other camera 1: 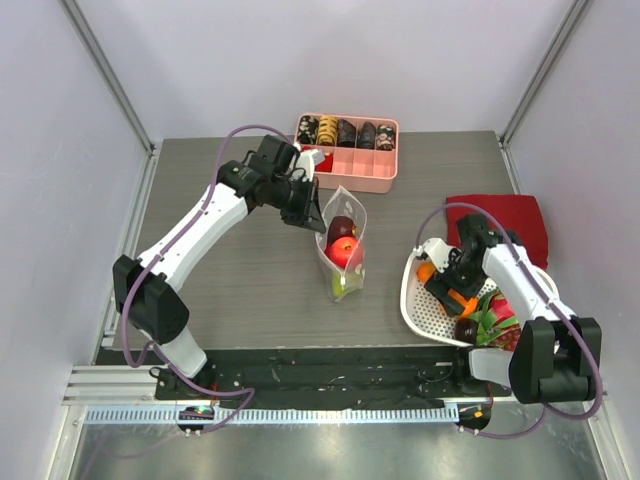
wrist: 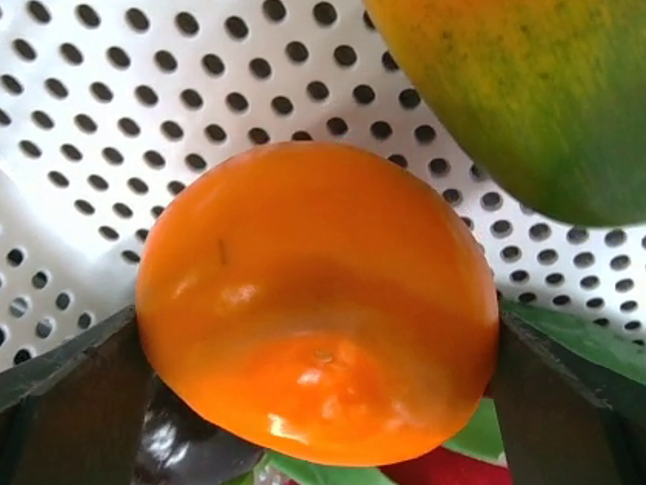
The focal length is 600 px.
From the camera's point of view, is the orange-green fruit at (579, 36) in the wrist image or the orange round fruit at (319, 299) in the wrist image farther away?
orange round fruit
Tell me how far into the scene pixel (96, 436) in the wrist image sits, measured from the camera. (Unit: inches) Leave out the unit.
4.3
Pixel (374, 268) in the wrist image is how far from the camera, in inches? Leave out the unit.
4.4
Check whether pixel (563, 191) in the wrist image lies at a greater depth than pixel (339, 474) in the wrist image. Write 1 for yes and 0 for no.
0
